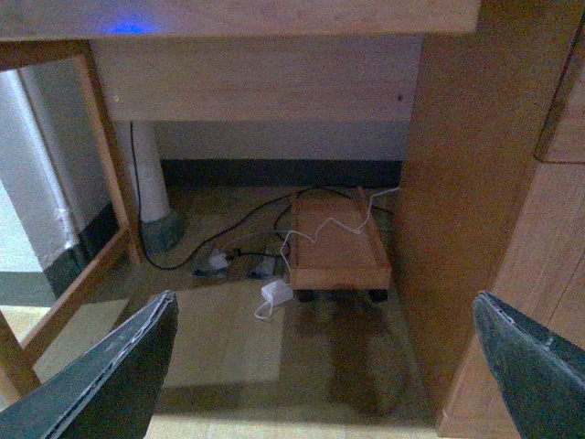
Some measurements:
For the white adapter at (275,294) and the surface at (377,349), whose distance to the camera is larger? I'd go with the white adapter at (275,294).
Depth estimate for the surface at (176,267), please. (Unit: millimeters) Its depth is about 1110 mm.
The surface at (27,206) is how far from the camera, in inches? Roughly 33.2 in from the viewpoint.
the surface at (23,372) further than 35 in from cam no
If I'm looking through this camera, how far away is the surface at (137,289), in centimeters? Around 103.5 cm.
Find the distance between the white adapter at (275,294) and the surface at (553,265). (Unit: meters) roughly 0.653 m
